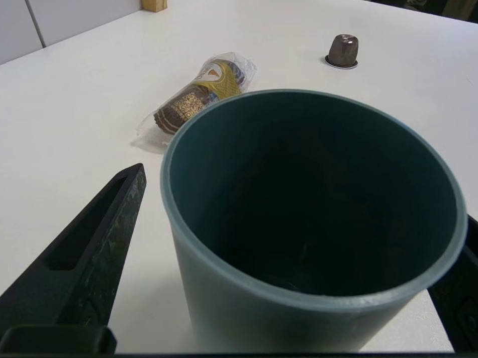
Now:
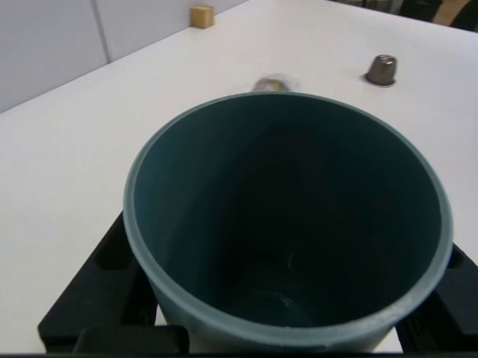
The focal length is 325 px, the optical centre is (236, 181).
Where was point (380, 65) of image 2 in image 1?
[341, 45]
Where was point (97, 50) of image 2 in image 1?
[31, 36]
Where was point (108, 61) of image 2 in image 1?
[43, 45]
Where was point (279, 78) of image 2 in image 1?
[229, 58]
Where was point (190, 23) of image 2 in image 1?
[141, 7]
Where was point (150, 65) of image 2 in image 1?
[91, 49]
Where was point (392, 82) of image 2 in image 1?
[354, 63]
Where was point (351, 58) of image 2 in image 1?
[312, 40]
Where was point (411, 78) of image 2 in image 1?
[372, 59]
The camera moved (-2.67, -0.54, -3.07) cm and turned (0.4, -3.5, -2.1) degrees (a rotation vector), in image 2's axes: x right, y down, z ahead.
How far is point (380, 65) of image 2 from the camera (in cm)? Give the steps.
In image 1: (341, 45)
Lens distortion: small
With the camera's turn undone = (341, 45) rotated by (-0.4, 3.5, 2.1) degrees = (368, 49)
Parallax in y = 49 − 65 = -16 px
Pixels from centre = 49 − 181 = -132 px
Depth = (focal length × move down − pixels from centre × move ahead) ÷ parallax = (325 × (-0.54) − (-132) × (-3.07)) ÷ (-16) = (-175.5 − 405.24) ÷ (-16) = -580.74 ÷ (-16) = 36.3 cm
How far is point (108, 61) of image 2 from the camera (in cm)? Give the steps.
In image 1: (43, 45)
Lens distortion: small
With the camera's turn undone = (43, 45) rotated by (-0.4, 3.5, 2.1) degrees = (74, 46)
Parallax in x = 74 − 108 = -34 px
Pixels from centre = 74 − 236 = -162 px
Depth = (focal length × move right − pixels from centre × move ahead) ÷ parallax = (325 × (-2.67) − (-162) × (-3.07)) ÷ (-34) = (-867.75 − 497.34) ÷ (-34) = -1365.09 ÷ (-34) = 40.1 cm
